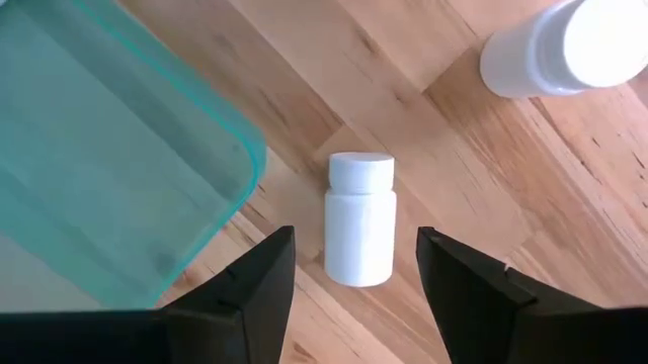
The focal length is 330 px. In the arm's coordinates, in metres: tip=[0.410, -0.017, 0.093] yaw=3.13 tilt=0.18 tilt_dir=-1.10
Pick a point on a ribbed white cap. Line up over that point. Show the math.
Ribbed white cap: pixel (360, 171)
Going straight down, the gripper lands at: (361, 193)
Gap right in the image: about 0.000 m
Gap up in the image: about 0.012 m
Image right, in the arm's axes = (cos(yaw), sin(yaw)) = (cos(3.13), sin(3.13)) = (-1.000, 0.012)
Image up, in the arm's axes = (-sin(yaw), cos(yaw)) = (-0.012, -1.000)
Move = gap right * image right + gap up * image up = 0.000 * (-1.000, 0.012) + 0.012 * (-0.012, -1.000) = (0.000, -0.012) m
New position = tip + move = (0.410, -0.017) + (0.000, -0.012) = (0.410, -0.029) m
Distance to move = sqrt(0.000^2 + (-0.012)^2) = 0.012 m
Lined up to begin with (within 0.02 m)? 0.012 < 0.02, so yes
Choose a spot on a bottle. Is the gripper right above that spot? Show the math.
Bottle: pixel (360, 196)
Going straight down, the gripper lands at: (361, 193)
Gap right in the image: about 0.000 m
Gap up in the image: about -0.002 m
Image right, in the arm's axes = (cos(yaw), sin(yaw)) = (cos(3.13), sin(3.13)) = (-1.000, 0.012)
Image up, in the arm's axes = (-sin(yaw), cos(yaw)) = (-0.012, -1.000)
Move = gap right * image right + gap up * image up = 0.000 * (-1.000, 0.012) + (-0.002) * (-0.012, -1.000) = (0.000, 0.002) m
New position = tip + move = (0.410, -0.017) + (0.000, 0.002) = (0.410, -0.015) m
Distance to move = sqrt(0.000^2 + 0.002^2) = 0.002 m
Lined up (within 0.02 m)? 0.002 < 0.02, so yes
